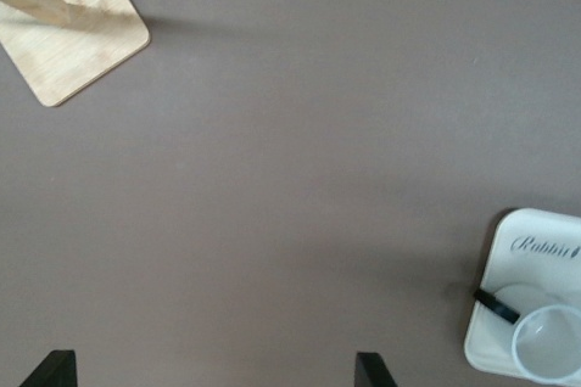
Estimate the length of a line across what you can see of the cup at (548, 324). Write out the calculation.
Physical span ≈ 11.0 cm
Edges: (538, 287), (564, 381)
Span in pixels = √((564 - 538)² + (381 - 287)²) = 98 px
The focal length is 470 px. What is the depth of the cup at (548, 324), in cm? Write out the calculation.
Depth = focal length · physical span / span in pixels = 470 · 11.0 / 98 = 52.8 cm
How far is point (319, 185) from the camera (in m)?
0.597
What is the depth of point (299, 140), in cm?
58.9
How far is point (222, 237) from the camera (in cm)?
61.0
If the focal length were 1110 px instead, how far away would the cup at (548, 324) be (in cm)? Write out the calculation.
Depth = focal length · physical span / span in pixels = 1110 · 11.0 / 98 = 124.6 cm
